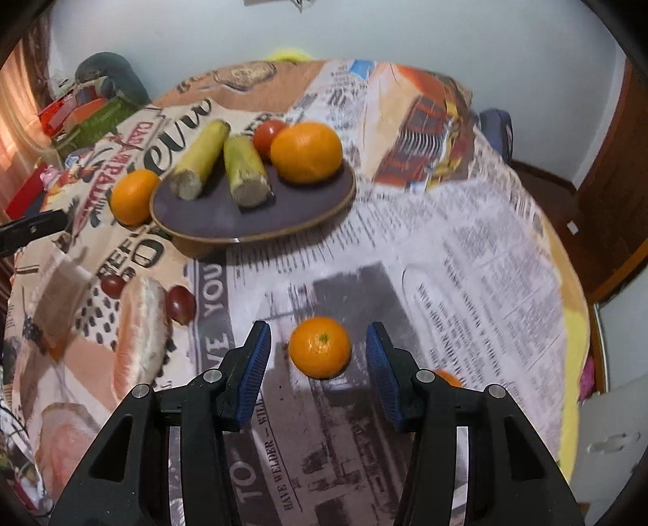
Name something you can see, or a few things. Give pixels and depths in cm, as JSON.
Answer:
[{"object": "newspaper-print cloth", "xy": [466, 263], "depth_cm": 17.2}]

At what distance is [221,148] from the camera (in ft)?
0.771

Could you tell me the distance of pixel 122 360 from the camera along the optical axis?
0.123 meters

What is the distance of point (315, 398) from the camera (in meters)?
0.130

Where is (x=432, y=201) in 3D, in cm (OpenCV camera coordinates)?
(10.7, -6.2, 20.8)

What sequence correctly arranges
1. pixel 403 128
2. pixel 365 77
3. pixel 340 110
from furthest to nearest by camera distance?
1. pixel 365 77
2. pixel 340 110
3. pixel 403 128

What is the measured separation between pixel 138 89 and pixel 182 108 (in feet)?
3.919

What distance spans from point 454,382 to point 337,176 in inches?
7.79

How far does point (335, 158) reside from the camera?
20.8 centimetres

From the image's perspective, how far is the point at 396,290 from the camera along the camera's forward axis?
6.52 inches

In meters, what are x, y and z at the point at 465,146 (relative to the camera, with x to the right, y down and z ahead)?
(0.199, -0.163, 0.264)

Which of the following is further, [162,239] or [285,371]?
[162,239]

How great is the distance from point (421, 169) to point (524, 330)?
19.1 cm

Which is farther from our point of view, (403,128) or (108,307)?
(403,128)

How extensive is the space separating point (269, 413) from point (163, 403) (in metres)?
0.075

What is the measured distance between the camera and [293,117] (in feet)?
1.046

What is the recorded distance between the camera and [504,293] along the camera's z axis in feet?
0.513

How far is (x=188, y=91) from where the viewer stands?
0.365 meters
